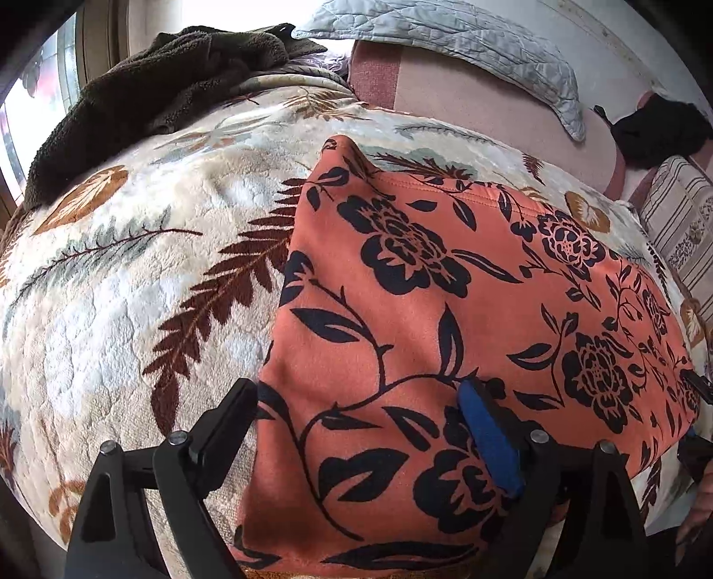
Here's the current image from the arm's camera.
### distance the point at (370, 126) and the point at (307, 135)
Give it in cm.
distance from the point at (370, 126) to the point at (307, 135) is roughly 11.0 cm

### distance the point at (502, 220) and the point at (215, 230)
Give it in cm.
distance from the point at (502, 220) to the point at (215, 230) is roughly 21.8 cm

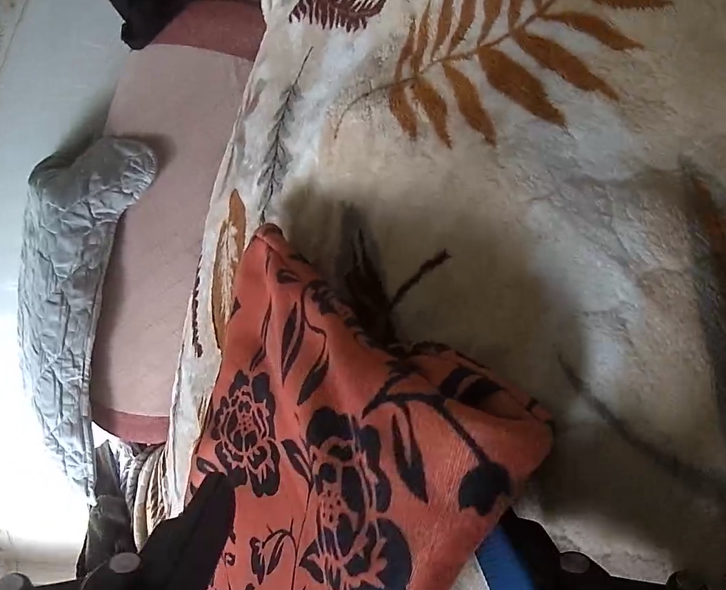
### distance the point at (250, 52) and the point at (351, 207)
Give it in cm.
distance from the point at (250, 52) to the point at (351, 207) is roughly 50.0 cm

### distance the point at (602, 84) and the point at (216, 36)
Give it in cm.
distance from the point at (602, 84) to the point at (216, 36) is roughly 62.0 cm

